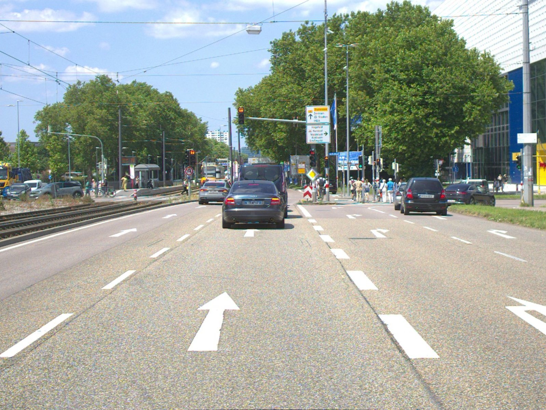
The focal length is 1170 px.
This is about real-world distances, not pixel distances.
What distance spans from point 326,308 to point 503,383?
495 cm

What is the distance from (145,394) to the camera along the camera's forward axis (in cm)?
817

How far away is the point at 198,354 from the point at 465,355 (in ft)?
7.44

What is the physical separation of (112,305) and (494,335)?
4.67 meters

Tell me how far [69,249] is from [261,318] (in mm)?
12246

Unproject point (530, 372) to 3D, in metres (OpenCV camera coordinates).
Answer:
(2.01, 1.29, 9.11)

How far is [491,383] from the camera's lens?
28.0 ft

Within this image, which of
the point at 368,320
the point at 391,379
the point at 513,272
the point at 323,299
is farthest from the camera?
the point at 513,272

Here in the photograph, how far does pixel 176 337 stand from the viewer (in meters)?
11.0

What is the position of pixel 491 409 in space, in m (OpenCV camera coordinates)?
(1.42, 1.32, 7.58)

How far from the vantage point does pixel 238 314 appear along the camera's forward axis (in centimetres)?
1284

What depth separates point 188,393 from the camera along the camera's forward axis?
814 cm

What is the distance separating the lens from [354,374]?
8.95 meters

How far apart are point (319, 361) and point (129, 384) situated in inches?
68.5

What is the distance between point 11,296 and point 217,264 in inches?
220

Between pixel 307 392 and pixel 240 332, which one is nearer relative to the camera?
pixel 307 392

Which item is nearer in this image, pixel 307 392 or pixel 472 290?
pixel 307 392

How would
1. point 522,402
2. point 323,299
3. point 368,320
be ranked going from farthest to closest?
point 323,299 → point 368,320 → point 522,402

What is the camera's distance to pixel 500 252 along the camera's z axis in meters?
23.5

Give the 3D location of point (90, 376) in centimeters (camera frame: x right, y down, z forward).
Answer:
(-140, 130, 899)

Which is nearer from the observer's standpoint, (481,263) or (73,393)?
(73,393)

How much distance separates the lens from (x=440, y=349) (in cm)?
1021

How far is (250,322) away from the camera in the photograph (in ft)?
40.1
